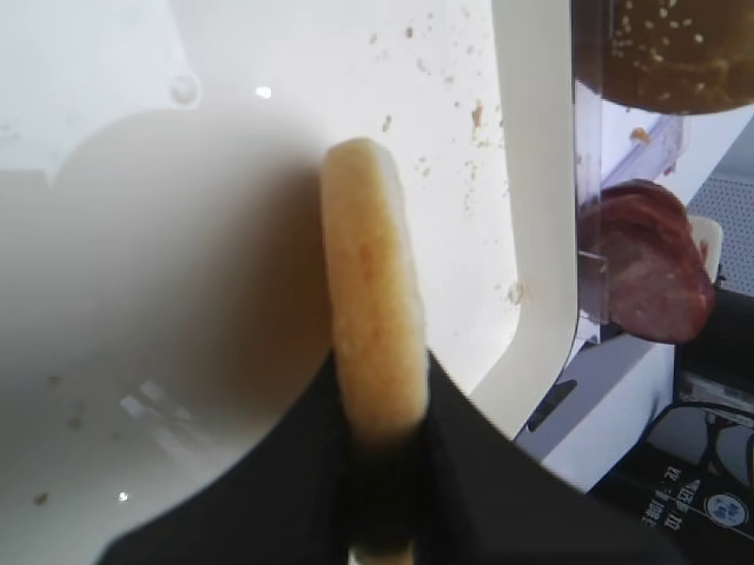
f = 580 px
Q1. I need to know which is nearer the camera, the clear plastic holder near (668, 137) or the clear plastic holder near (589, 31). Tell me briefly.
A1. The clear plastic holder near (589, 31) is the nearer one.

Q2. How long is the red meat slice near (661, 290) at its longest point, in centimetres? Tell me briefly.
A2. I'd put the red meat slice near (661, 290) at 7.2 centimetres.

